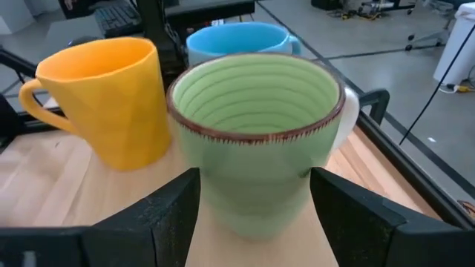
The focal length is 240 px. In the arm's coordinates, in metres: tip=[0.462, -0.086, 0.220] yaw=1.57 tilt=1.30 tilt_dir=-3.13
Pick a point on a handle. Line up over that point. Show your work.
Handle: at (32, 107)
Spot straight below the gripper: (258, 176)
Error right in the picture ≈ -0.185 m
Error up in the picture ≈ 0.100 m
Picture right, in the arm's axes = (cos(yaw), sin(yaw)) = (cos(1.57), sin(1.57)) = (0.001, 1.000)
Picture up, in the arm's axes = (-sin(yaw), cos(yaw)) = (-1.000, 0.001)
Move = error right × picture right + error up × picture up = -0.185 × (0.001, 1.000) + 0.100 × (-1.000, 0.001) = (-0.100, -0.185) m
New position = tip + move = (0.462, -0.086) + (-0.100, -0.185) = (0.362, -0.271) m
Length of the move = √((-0.100)² + (-0.185)²) = 0.210 m
Lined up before moving (within 0.02 m)? 0.210 ≥ 0.02, so no
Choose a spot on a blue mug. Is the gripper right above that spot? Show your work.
Blue mug: at (245, 37)
Spot straight below the gripper: (258, 176)
Error right in the picture ≈ -0.001 m
Error up in the picture ≈ 0.155 m
Picture right, in the arm's axes = (cos(yaw), sin(yaw)) = (cos(1.57), sin(1.57)) = (0.001, 1.000)
Picture up, in the arm's axes = (-sin(yaw), cos(yaw)) = (-1.000, 0.001)
Move = error right × picture right + error up × picture up = -0.001 × (0.001, 1.000) + 0.155 × (-1.000, 0.001) = (-0.155, -0.001) m
New position = tip + move = (0.462, -0.086) + (-0.155, -0.001) = (0.307, -0.087) m
Length of the move = √((-0.155)² + (-0.001)²) = 0.155 m
Lined up (within 0.02 m)? 0.155 ≥ 0.02, so no
